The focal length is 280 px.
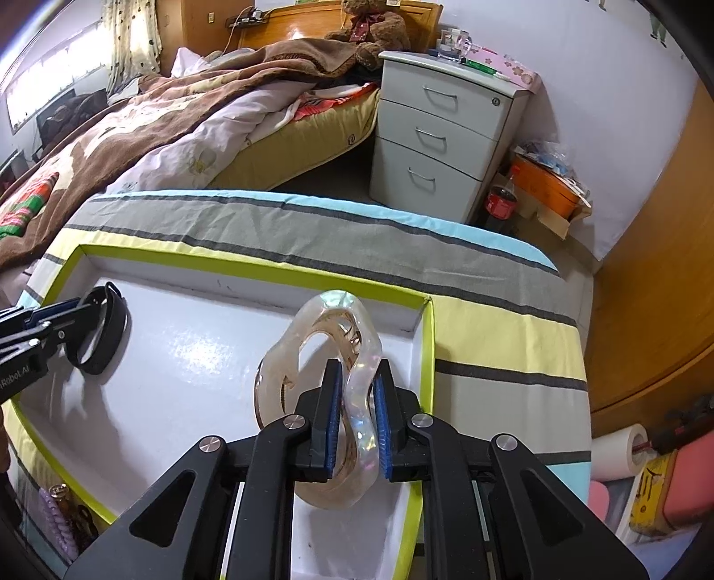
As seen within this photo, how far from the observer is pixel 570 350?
0.154m

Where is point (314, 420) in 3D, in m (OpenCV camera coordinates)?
(-0.012, 0.037, 0.079)

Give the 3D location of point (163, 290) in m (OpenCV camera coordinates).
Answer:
(-0.131, -0.006, 0.156)

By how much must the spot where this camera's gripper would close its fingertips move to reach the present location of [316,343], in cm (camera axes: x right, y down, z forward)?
(-2.2, -1.3, 1.7)

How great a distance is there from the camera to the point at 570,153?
699 mm

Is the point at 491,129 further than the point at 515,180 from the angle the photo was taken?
No

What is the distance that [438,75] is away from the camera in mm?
527

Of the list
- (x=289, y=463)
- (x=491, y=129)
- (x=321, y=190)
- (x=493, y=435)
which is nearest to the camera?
(x=289, y=463)

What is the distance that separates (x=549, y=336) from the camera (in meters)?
0.160

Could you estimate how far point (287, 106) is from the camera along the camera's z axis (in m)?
0.604

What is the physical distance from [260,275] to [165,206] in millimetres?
169

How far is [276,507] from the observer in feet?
0.145

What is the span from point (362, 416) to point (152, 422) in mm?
119

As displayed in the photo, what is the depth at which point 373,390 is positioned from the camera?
0.101 m

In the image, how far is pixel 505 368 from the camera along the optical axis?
146 mm

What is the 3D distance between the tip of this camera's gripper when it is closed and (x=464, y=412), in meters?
0.063

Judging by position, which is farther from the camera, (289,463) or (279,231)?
(279,231)

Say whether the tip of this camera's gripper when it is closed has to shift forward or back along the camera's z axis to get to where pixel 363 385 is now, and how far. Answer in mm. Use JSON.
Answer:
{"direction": "back", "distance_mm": 26}

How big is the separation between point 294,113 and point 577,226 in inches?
46.96

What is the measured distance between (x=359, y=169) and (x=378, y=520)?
1.156 metres

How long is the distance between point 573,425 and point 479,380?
82 mm

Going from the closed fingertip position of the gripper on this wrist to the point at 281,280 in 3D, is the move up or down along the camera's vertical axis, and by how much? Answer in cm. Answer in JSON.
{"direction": "up", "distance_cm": 4.6}

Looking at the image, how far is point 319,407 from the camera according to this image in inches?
3.30

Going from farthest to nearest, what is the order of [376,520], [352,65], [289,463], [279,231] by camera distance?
[352,65]
[279,231]
[376,520]
[289,463]

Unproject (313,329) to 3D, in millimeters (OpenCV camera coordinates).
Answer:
(-18, 13, 120)

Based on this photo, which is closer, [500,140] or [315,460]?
[315,460]

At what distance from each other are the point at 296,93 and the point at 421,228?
0.704m
